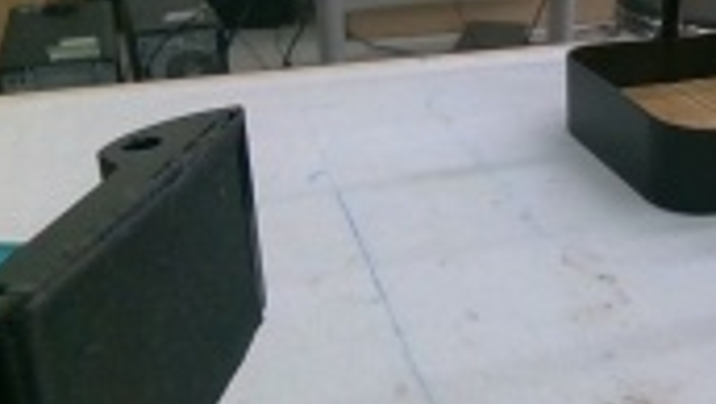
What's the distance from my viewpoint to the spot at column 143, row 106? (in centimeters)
39.7 cm
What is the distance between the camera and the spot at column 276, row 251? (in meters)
0.277 m
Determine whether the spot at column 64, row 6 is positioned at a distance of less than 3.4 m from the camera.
yes
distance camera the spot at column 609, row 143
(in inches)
12.1 in
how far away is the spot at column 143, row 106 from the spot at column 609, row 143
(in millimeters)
196 mm
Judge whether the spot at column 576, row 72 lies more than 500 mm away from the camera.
no
